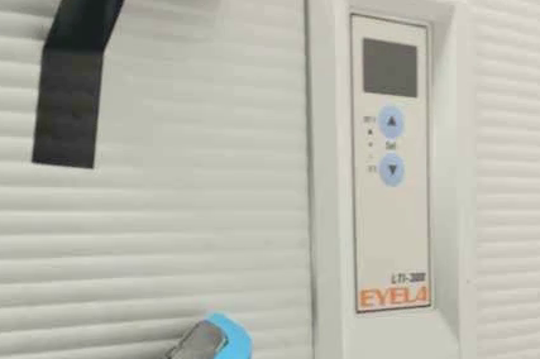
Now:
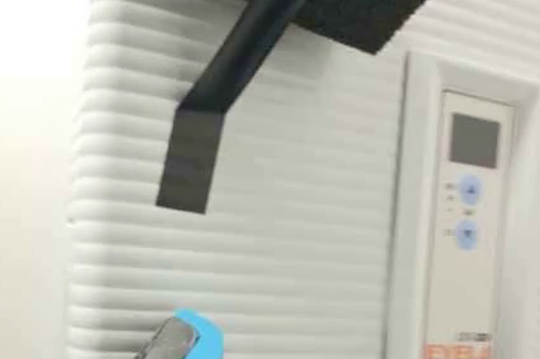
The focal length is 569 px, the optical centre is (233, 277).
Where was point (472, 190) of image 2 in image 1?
[393, 121]
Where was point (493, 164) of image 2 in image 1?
[413, 92]
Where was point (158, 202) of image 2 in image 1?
[36, 159]
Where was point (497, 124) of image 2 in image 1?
[413, 48]
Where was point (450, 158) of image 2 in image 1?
[365, 89]
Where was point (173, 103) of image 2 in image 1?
[38, 42]
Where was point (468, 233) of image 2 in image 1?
[393, 168]
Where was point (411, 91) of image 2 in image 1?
[315, 16]
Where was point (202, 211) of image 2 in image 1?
[91, 166]
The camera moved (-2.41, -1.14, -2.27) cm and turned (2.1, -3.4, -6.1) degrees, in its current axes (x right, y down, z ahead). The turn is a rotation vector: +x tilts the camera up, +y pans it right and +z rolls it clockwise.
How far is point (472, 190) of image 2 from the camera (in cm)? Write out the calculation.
Match in image 1: (393, 121)
Lens distortion: small
Without the rotation = (393, 121) rotated by (-2.1, 3.4, 6.1) degrees = (443, 160)
Disparity in y = 160 − 190 = -30 px
Pixels from centre = 160 − 277 = -117 px
Depth = (focal length × move down − pixels from centre × move ahead) ÷ disparity = (569 × (-1.14) − (-117) × (-2.27)) ÷ (-30) = (-648.66 − 265.59) ÷ (-30) = -914.25 ÷ (-30) = 30.5 cm
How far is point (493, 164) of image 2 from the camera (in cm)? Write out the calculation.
Match in image 1: (413, 92)
Lens distortion: small
Without the rotation = (413, 92) rotated by (-2.1, 3.4, 6.1) degrees = (467, 133)
Disparity in y = 133 − 164 = -31 px
Pixels from centre = 133 − 277 = -144 px
Depth = (focal length × move down − pixels from centre × move ahead) ÷ disparity = (569 × (-1.14) − (-144) × (-2.27)) ÷ (-31) = (-648.66 − 326.88) ÷ (-31) = -975.54 ÷ (-31) = 31.5 cm
